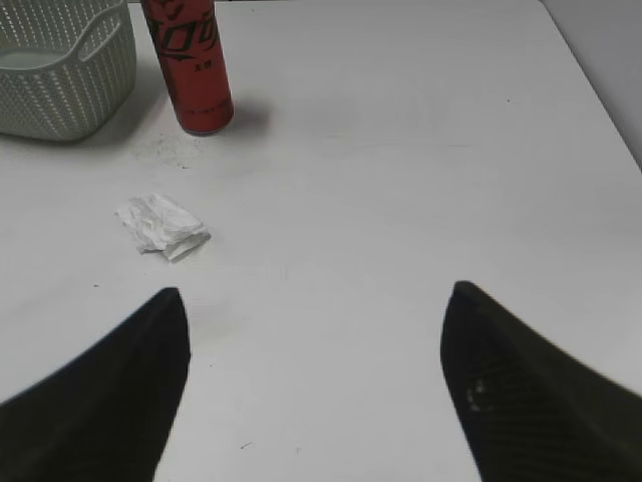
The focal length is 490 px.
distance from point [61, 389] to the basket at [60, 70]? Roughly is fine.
About 38 centimeters
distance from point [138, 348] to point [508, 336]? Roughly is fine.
About 7 centimeters
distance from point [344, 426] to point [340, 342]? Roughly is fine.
About 5 centimeters
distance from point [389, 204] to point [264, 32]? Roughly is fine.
About 28 centimeters
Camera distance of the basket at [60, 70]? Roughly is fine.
About 38 centimeters
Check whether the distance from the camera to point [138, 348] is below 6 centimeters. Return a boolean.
False
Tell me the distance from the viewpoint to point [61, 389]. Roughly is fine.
About 8 centimeters
